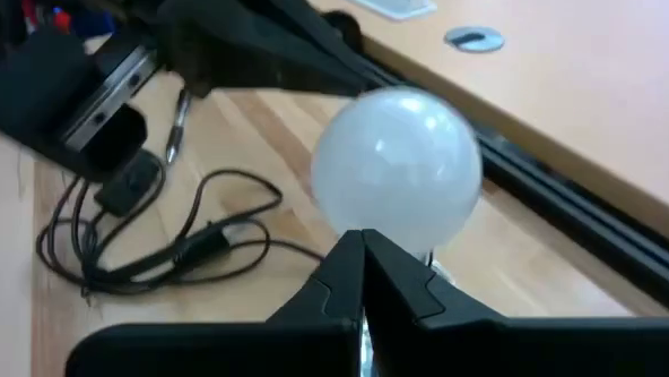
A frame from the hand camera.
Prompt: Tell me how much more distant the bulb at (397, 172) is than the spot at (335, 259).
a: 0.07 meters
b: 0.02 meters
c: 0.04 meters
Response: c

Prompt: Need to know the nearer one: the spot at (235, 62) or the spot at (194, 214).
a: the spot at (235, 62)
b: the spot at (194, 214)
Response: a

Prompt: Find how much deeper the spot at (208, 78) is than the spot at (445, 286) in this image.
a: 0.14 meters
b: 0.20 meters
c: 0.09 meters
d: 0.06 meters
Response: c

Prompt: Quick check: how far is the spot at (194, 214) from the bulb at (397, 172)?
a: 0.46 meters
b: 0.22 meters
Response: b

Prompt: The spot at (588, 266) is less than 0.6 meters from camera, true?
a: Yes
b: No
Response: a

Prompt: Give me the range from the camera to the spot at (159, 253).
a: 0.13 meters
b: 0.06 meters
c: 0.27 meters
d: 0.57 meters
Response: c

